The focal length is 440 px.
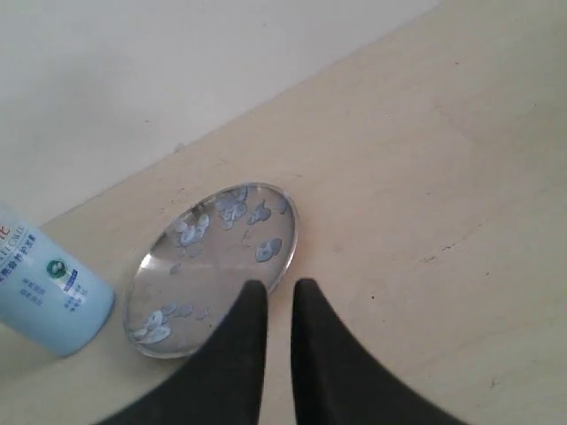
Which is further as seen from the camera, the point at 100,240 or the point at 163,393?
the point at 100,240

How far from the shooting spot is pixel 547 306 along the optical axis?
257 mm

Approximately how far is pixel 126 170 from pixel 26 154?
0.14 m

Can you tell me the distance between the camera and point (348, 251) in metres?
0.37

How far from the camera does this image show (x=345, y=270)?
354 mm

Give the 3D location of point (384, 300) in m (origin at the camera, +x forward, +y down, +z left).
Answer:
(0.316, 0.077, -0.074)

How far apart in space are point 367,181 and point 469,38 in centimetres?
22.9

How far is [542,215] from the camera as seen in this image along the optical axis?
11.81 inches

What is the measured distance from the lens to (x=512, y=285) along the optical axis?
0.28 metres

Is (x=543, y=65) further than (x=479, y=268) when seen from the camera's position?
Yes

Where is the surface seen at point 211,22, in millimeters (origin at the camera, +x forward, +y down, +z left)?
(580, -227, 93)

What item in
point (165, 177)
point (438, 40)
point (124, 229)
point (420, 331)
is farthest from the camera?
point (165, 177)

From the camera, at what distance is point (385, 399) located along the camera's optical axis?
66mm

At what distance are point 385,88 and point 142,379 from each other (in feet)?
1.32

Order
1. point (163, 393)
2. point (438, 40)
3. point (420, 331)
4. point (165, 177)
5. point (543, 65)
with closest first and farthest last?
point (163, 393), point (420, 331), point (543, 65), point (438, 40), point (165, 177)

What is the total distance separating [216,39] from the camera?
594mm

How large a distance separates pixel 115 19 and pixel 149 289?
346mm

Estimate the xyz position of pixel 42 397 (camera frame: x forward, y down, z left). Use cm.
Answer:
(44.2, 20.4, 24.1)

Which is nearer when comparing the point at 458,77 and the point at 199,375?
the point at 199,375

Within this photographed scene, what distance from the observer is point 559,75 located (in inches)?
15.25

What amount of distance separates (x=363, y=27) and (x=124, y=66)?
0.33m

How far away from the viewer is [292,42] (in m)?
0.61

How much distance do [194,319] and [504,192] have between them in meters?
0.28
